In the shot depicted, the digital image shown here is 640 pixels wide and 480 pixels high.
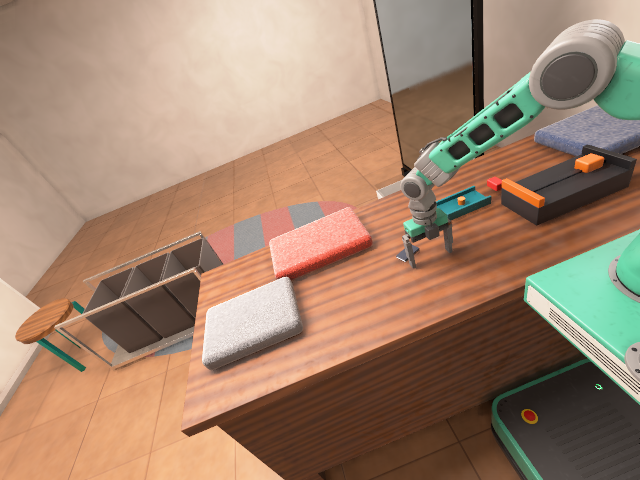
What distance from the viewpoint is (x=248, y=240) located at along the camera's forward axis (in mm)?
3048

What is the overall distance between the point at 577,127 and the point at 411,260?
2.826 ft

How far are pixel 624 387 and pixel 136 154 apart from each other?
224.94 inches

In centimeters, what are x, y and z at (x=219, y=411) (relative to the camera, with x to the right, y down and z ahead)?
(-25.5, 43.5, 78.5)

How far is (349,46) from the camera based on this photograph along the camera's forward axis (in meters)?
4.725

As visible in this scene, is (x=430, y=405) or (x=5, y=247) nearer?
(x=430, y=405)

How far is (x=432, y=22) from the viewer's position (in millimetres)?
1709

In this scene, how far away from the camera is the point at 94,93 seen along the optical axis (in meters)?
4.310

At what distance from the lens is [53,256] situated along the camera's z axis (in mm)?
4314

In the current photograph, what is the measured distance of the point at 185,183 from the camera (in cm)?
509.2

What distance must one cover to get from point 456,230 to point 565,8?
1908mm

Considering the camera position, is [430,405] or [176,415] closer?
[430,405]

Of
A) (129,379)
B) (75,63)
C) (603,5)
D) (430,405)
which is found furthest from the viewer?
(75,63)

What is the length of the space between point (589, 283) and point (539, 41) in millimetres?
2287

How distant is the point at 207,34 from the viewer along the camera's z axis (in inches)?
167.30

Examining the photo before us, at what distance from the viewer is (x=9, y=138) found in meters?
4.360

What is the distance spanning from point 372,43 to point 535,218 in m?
4.761

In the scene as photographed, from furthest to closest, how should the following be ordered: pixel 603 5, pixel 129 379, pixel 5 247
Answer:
pixel 5 247 → pixel 129 379 → pixel 603 5

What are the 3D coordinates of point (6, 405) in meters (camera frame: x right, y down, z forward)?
(-2.362, 1.247, 2.331)

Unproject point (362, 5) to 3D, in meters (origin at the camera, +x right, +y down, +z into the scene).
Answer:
(0.616, -3.397, 4.482)

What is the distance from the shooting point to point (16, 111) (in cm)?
421.8

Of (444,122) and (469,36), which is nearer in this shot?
(469,36)

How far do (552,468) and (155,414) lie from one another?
6.416ft
